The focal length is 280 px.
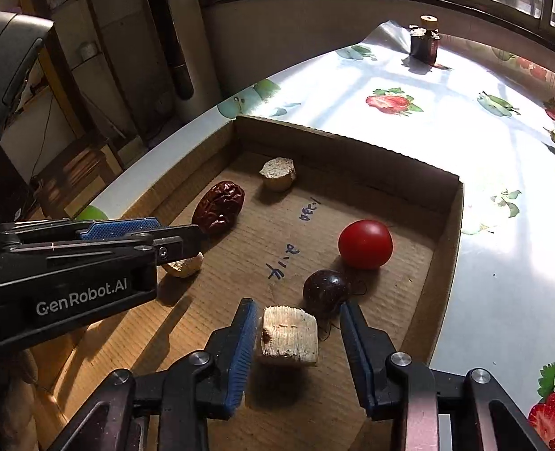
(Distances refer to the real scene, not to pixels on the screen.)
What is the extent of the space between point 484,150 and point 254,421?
1.017 ft

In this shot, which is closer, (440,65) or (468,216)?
(468,216)

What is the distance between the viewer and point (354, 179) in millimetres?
203

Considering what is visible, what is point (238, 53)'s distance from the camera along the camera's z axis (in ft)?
4.944

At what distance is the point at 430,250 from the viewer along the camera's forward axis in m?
0.162

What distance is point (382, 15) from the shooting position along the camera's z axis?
859 mm

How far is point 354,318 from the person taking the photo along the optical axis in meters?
0.096

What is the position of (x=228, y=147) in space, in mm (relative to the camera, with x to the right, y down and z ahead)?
(-45, -71, 241)

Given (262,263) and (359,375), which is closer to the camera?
(359,375)

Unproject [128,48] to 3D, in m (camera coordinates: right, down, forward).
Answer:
(-0.956, -1.110, 1.268)

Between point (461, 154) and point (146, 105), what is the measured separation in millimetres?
1933

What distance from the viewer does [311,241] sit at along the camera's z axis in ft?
0.587

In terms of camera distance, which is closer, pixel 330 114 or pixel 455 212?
pixel 455 212

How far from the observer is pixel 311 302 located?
0.141 m

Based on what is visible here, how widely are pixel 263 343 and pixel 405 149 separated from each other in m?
0.214

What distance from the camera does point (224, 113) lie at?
28.0cm

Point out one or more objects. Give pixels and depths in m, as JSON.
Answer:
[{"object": "dark round fruit", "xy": [327, 291], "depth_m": 0.137}, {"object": "shallow cardboard tray", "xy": [448, 239], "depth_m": 0.140}, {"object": "red jujube", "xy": [219, 206], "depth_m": 0.184}, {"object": "dark jar", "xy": [424, 43], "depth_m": 0.372}, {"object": "red tomato", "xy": [365, 244], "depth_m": 0.146}]

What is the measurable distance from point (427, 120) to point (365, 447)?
1.012 feet
